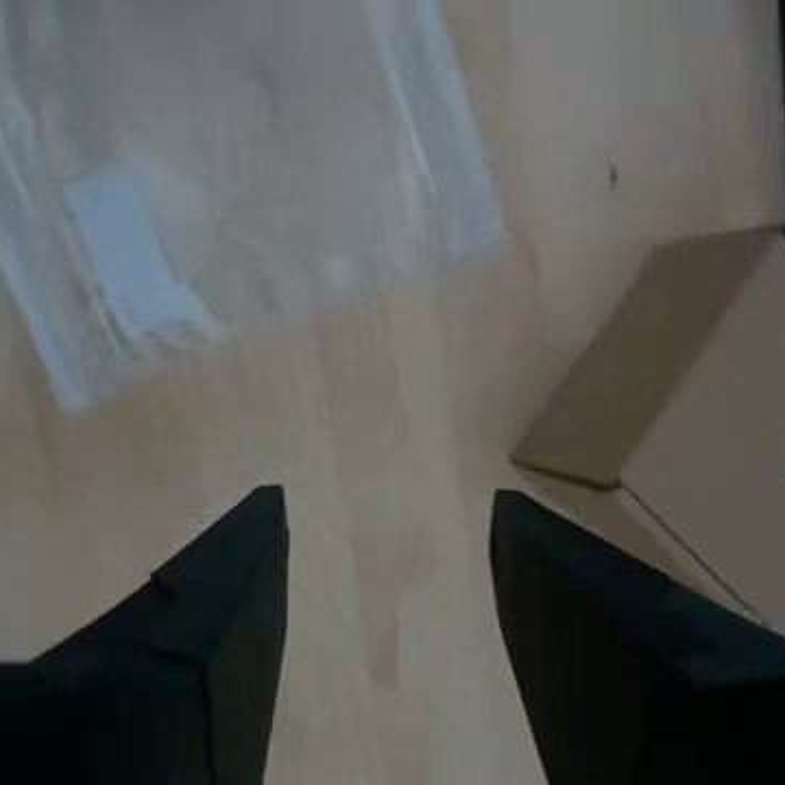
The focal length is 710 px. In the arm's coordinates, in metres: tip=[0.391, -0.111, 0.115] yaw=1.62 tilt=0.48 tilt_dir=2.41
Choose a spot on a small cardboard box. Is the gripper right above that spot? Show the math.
Small cardboard box: at (727, 437)
Where the gripper would land: (218, 445)
Offset right in the picture: about 0.150 m
Offset up in the picture: about 0.004 m
Picture right, in the arm's axes = (cos(yaw), sin(yaw)) = (cos(1.62), sin(1.62)) = (-0.049, 0.999)
Picture up, in the arm's axes = (-sin(yaw), cos(yaw)) = (-0.999, -0.049)
Move = offset right * picture right + offset up * picture up = 0.150 * (-0.049, 0.999) + 0.004 * (-0.999, -0.049) = (-0.011, 0.150) m
Goal = tip + move = (0.391, -0.111) + (-0.011, 0.150) = (0.380, 0.039) m
Distance to move = sqrt((-0.011)^2 + 0.150^2) = 0.150 m
Lined up (within 0.02 m)? 0.150 >= 0.02, so no
